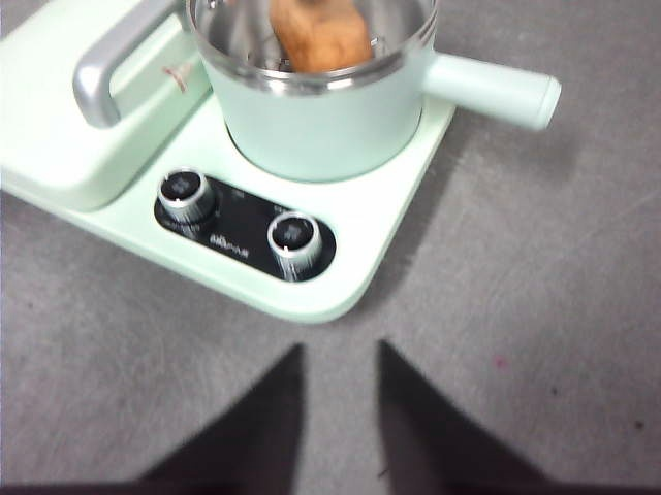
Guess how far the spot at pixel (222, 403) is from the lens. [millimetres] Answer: About 315 mm.
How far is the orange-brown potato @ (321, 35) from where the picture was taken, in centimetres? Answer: Maybe 28.9 cm.
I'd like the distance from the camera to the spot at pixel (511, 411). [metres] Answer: It's about 0.303 m away.
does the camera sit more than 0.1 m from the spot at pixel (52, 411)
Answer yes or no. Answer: yes
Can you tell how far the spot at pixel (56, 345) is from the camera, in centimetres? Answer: Estimated at 34.1 cm.
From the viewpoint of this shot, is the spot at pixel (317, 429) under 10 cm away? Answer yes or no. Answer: no
